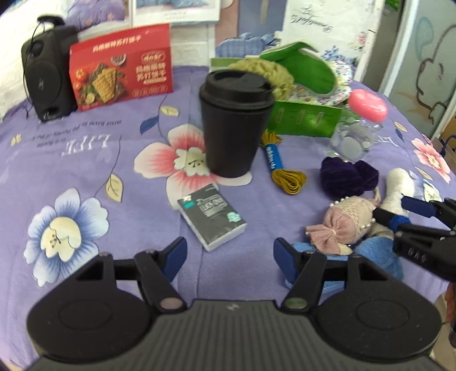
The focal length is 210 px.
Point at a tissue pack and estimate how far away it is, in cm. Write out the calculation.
Pixel: (213, 221)
Opposite edges: (191, 229), (228, 203)
Size in the image = sqrt((228 - 191)**2 + (229 - 203)**2) = 45 px
Real size ~ 4.6 cm
Depth = focal length * real size / size in the image = 210 * 4.6 / 45 = 21.5 cm
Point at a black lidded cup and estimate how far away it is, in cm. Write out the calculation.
Pixel: (235, 126)
Opposite edges: (202, 126), (268, 119)
Size in the image = sqrt((268 - 202)**2 + (126 - 119)**2) = 66 px
Real size ~ 7.3 cm
Depth = focal length * real size / size in the image = 210 * 7.3 / 66 = 23.2 cm
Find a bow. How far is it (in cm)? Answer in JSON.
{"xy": [331, 234], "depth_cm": 19.5}
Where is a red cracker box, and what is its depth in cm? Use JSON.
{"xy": [123, 67], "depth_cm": 33.7}
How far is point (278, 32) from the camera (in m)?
0.432
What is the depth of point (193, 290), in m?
0.174
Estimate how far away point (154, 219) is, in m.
0.218
